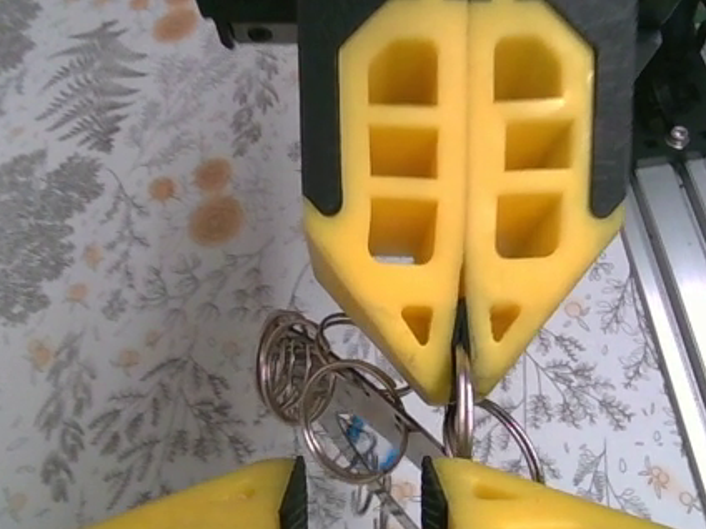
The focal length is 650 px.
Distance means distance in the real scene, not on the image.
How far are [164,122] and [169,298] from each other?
157 mm

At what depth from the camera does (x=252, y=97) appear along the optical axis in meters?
0.494

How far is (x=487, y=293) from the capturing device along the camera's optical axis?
100 millimetres

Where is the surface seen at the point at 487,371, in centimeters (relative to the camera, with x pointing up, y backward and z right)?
(-1.7, -10.2, 2.1)

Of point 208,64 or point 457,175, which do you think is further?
point 208,64

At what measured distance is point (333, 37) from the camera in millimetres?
97

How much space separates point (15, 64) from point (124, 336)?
12.46 inches

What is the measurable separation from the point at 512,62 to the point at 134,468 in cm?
34.2

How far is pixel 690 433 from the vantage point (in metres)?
0.324

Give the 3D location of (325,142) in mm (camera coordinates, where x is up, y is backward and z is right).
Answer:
(19, -98, -4)

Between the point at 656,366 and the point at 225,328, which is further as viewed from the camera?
the point at 225,328

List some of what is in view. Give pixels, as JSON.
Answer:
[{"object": "small ring", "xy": [343, 413]}]

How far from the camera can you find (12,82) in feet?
1.842

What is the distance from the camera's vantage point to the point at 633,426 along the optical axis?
33.0 cm

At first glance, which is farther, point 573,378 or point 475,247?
point 573,378

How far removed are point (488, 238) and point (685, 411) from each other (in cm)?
28.4

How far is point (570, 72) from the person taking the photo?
0.098 meters

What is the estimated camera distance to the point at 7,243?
472 millimetres
